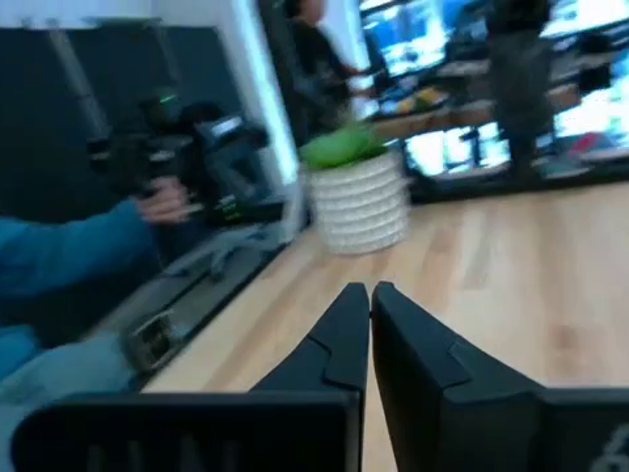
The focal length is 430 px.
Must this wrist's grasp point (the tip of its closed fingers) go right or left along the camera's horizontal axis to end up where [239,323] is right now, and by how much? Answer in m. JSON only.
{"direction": "left", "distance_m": 0.112}

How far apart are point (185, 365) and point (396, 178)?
357 mm

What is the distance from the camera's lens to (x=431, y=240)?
62.2cm

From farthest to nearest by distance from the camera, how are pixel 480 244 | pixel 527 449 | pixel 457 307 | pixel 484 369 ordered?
pixel 480 244 > pixel 457 307 > pixel 484 369 > pixel 527 449

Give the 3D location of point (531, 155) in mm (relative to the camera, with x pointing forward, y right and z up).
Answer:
(641, 337, 125)

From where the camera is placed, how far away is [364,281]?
56.0cm

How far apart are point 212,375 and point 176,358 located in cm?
7.6

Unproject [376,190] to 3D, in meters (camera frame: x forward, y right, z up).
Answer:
(0.577, 0.086, 0.061)

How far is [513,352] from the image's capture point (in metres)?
0.360

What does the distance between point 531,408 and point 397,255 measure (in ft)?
1.917

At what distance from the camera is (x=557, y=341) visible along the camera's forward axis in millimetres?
356

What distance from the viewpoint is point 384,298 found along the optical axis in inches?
3.70

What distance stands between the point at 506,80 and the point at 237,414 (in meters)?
0.554

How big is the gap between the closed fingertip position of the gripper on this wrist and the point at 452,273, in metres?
0.436

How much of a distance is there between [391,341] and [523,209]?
639mm

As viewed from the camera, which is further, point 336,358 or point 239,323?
point 239,323

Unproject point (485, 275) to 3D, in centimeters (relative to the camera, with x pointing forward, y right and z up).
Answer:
(49.0, 20.2, -4.7)

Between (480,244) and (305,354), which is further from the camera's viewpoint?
(480,244)

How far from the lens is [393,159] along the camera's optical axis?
585 millimetres

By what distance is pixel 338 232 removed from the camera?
2.043 feet

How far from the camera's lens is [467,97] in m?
0.513

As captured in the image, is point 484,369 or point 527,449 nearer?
point 527,449

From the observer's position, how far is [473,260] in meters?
0.532

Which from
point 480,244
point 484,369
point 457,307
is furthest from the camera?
point 480,244

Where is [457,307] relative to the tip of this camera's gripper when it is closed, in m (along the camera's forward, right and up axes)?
(0.339, 0.138, -0.057)

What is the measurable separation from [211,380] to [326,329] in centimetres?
40.5

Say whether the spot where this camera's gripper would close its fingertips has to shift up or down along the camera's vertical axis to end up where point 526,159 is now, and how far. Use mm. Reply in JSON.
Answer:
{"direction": "up", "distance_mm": 140}
